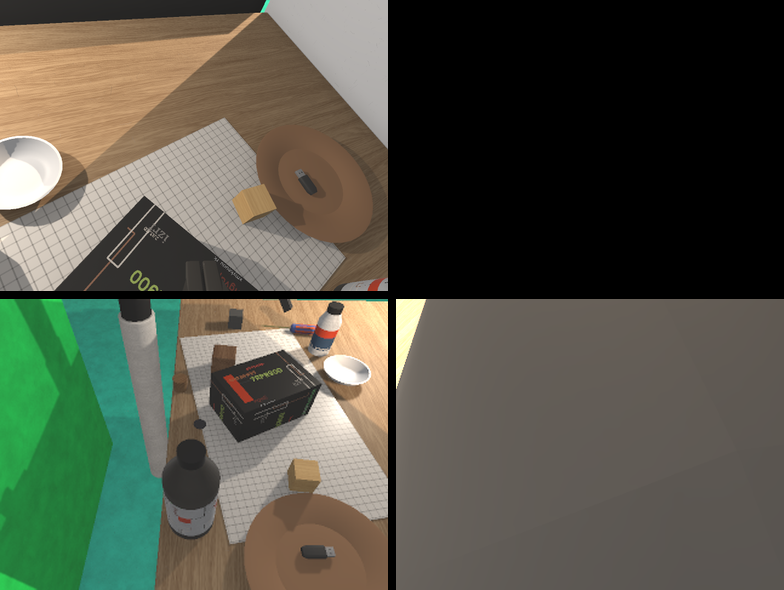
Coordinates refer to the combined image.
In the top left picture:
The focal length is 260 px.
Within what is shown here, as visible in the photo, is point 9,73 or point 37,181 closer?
point 37,181

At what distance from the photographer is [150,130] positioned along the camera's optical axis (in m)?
0.404

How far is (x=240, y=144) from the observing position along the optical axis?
1.413 ft

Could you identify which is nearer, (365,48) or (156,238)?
(156,238)

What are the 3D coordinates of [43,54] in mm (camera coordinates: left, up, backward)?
(245, 148, -429)

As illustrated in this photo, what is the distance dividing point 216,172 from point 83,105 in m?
0.222

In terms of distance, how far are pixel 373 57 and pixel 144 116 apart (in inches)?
17.60

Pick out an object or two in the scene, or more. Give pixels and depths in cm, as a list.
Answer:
- bowl [27, 170]: 32.0 cm
- plug [306, 182]: 40.7 cm
- plate [330, 176]: 43.8 cm
- cube [253, 204]: 33.8 cm

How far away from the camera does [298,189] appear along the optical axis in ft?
1.339

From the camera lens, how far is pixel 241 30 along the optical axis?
0.616 m

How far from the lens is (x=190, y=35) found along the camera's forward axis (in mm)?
555

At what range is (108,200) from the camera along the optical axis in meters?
0.330

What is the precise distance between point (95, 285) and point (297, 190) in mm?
310

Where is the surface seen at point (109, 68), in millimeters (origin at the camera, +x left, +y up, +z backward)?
(144, 131, -449)

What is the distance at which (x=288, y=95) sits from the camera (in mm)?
532

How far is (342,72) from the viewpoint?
0.564 meters

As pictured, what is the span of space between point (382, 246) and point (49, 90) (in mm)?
552

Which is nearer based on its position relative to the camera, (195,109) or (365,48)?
(195,109)
